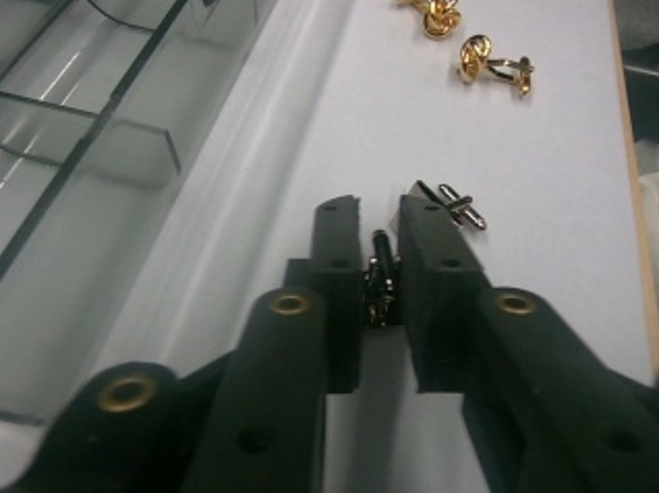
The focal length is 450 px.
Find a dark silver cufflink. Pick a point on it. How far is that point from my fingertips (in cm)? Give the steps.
Where the fingertips would meet: pixel (386, 252), depth: about 11.2 cm
Dark silver cufflink: pixel (380, 278), depth: about 9.9 cm
Forward = object depth - fingertip depth = 9.9 - 11.2 = -1.3 cm
Right of the fingertips: about -0.2 cm
Down from the fingertips: about 0.6 cm
Total distance = sqrt(forward^2 + right^2 + down^2) = sqrt((-1.3)^2 + (-0.2)^2 + 0.6^2) = 1.4 cm
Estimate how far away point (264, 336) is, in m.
0.07
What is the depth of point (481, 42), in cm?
14.7
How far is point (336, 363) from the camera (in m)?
0.08
